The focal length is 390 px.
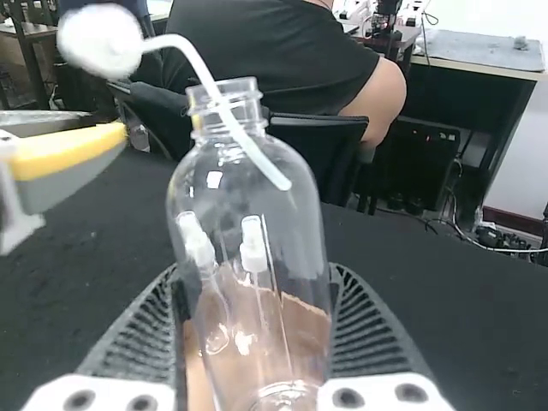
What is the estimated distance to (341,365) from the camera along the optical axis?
0.101m

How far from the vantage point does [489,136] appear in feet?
4.394

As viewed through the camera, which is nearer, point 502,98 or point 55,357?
point 55,357

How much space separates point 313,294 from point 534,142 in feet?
5.035

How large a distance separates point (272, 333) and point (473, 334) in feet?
1.028

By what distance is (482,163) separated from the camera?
1386mm

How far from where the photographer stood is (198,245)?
0.131 metres

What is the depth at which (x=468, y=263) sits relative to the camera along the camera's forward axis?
17.60 inches

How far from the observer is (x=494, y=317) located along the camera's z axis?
1.271 ft

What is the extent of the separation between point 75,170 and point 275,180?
8.9 cm

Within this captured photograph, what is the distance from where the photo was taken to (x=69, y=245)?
0.457m

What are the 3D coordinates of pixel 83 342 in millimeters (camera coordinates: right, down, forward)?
(-169, 129, 356)

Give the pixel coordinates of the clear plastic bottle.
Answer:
(248,214)

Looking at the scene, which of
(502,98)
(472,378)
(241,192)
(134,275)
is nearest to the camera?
(241,192)

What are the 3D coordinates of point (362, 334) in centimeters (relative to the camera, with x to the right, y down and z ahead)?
(2.7, 3.8, 11.1)

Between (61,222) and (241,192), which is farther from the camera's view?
(61,222)

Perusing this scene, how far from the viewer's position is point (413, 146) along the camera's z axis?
1.302 meters

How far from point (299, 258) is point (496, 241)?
140.4cm
